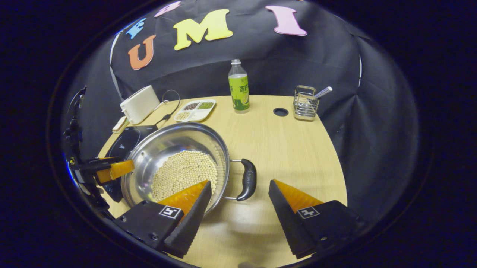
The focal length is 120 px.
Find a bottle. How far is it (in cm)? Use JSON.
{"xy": [238, 87], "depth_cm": 34.8}
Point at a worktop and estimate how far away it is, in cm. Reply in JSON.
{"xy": [283, 149], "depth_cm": 28.8}
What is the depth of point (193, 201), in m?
0.090
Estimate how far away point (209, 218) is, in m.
0.178
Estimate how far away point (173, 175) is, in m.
0.251
